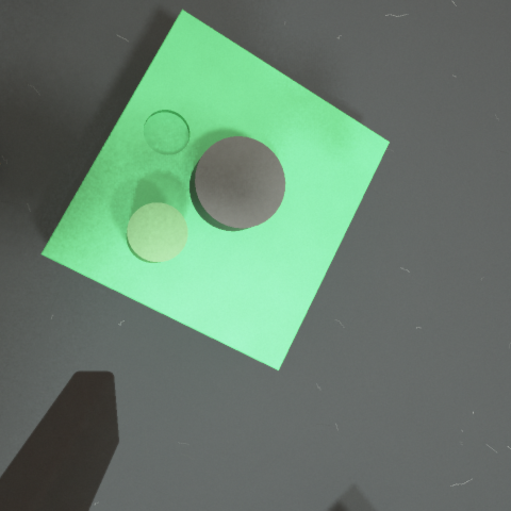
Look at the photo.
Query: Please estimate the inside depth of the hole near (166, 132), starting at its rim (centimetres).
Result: 0.5 cm
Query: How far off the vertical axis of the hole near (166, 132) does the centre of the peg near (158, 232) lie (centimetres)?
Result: 5.2 cm
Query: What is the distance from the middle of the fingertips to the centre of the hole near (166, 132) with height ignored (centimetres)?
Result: 9.5 cm
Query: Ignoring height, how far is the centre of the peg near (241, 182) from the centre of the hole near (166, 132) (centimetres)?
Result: 4.2 cm
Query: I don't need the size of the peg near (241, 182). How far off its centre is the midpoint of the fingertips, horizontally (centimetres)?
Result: 6.9 cm
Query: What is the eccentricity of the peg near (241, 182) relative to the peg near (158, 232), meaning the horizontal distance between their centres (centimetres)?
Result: 4.6 cm
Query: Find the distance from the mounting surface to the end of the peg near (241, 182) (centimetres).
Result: 2.2 cm
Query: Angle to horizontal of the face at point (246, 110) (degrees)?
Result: 0 deg
